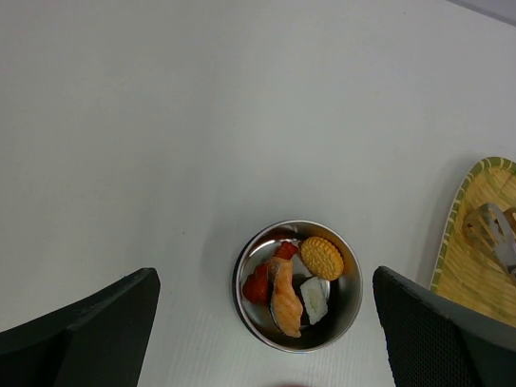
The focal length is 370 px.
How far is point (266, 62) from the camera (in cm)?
43.2
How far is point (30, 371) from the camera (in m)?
0.071
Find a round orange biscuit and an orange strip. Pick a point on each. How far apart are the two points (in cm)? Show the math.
Round orange biscuit: at (320, 257), depth ~ 36.1 cm
Orange strip: at (284, 290), depth ~ 33.8 cm
Gap in the image plane ~ 4.6 cm
Depth gap = 36.1 - 33.8 = 2.3 cm
Distance = sqrt(gap in the image plane**2 + depth gap**2) = sqrt(4.6**2 + 2.3**2) = 5.1 cm
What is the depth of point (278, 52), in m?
0.437
